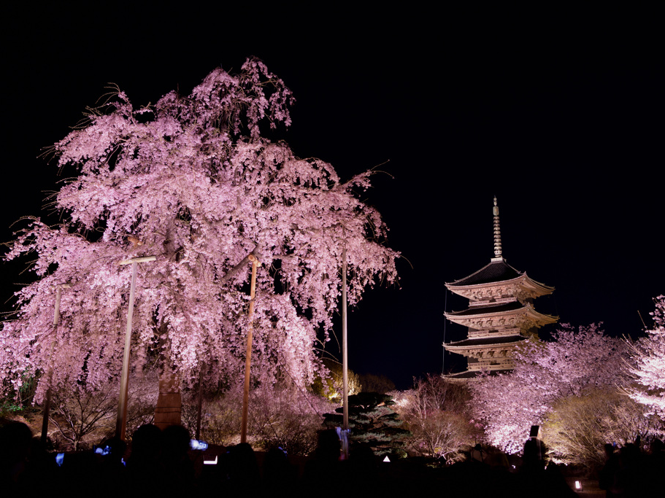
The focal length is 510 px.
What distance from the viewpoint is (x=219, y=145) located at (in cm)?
1263

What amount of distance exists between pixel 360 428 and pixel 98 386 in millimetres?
8940

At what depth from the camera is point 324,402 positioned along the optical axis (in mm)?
26919

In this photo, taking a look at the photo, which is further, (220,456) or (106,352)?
(106,352)

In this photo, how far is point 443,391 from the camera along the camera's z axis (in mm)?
36139

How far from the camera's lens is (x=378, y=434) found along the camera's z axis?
17.9 metres

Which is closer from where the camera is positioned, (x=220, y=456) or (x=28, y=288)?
(x=220, y=456)

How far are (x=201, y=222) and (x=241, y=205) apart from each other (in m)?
1.05

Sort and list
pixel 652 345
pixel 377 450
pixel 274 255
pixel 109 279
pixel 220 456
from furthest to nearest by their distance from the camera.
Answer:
1. pixel 652 345
2. pixel 377 450
3. pixel 274 255
4. pixel 109 279
5. pixel 220 456

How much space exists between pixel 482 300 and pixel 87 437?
3317 centimetres

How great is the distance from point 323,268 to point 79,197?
591 cm

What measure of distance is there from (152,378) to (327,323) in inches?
481

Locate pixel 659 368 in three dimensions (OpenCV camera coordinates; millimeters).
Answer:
(13053, 4779, 20391)

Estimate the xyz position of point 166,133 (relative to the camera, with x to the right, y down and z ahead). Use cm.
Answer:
(-402, -280, 1223)

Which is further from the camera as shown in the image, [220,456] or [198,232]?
[198,232]

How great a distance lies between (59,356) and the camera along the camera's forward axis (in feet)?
36.3

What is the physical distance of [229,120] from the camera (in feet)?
44.5

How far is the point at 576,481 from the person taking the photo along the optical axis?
1318cm

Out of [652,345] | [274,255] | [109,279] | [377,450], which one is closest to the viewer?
[109,279]

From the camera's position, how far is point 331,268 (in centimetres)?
1347

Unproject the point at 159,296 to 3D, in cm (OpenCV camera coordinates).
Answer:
(-390, 107, 1140)

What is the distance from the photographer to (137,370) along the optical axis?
44.2 feet

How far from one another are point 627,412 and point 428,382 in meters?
20.0
